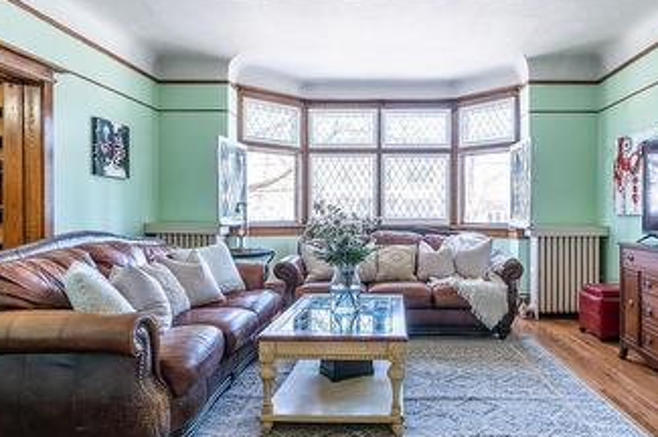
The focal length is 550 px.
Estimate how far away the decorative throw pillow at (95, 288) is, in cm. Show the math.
Endpoints: (74, 261), (123, 313)
Actual size ≈ 32.5 cm
Size in the image = √((123 − 74)² + (313 − 261)²) = 71 px
Depth = focal length × actual size / size in the image = 550 × 32.5 / 71 = 251.8 cm
